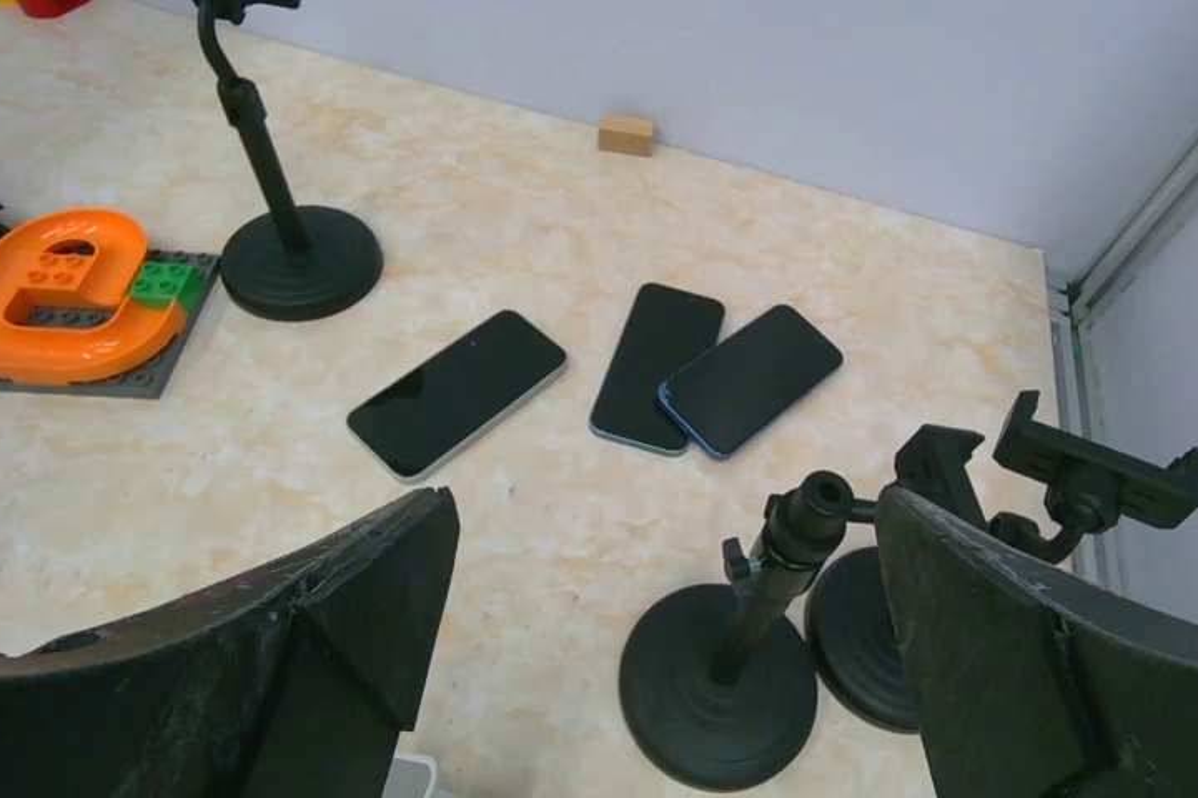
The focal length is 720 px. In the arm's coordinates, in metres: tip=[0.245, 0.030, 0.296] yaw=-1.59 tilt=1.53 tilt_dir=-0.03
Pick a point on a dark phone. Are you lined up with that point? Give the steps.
Dark phone: at (676, 316)
Spot straight below the gripper: (595, 777)
Offset right in the picture ≈ 0.040 m
Offset up in the picture ≈ 0.324 m
Picture right, in the arm's axes = (cos(yaw), sin(yaw)) = (cos(-1.59), sin(-1.59)) = (-0.019, -1.000)
Picture up, in the arm's axes = (-sin(yaw), cos(yaw)) = (1.000, -0.019)
Move = offset right · picture right + offset up · picture up = 0.040 · (-0.019, -1.000) + 0.324 · (1.000, -0.019) = (0.323, -0.046) m
New position = tip + move = (0.245, 0.030) + (0.323, -0.046) = (0.568, -0.016) m
Length of the move = √(0.323² + (-0.046)²) = 0.326 m
Lined up (within 0.02 m)? 0.326 ≥ 0.02, so no
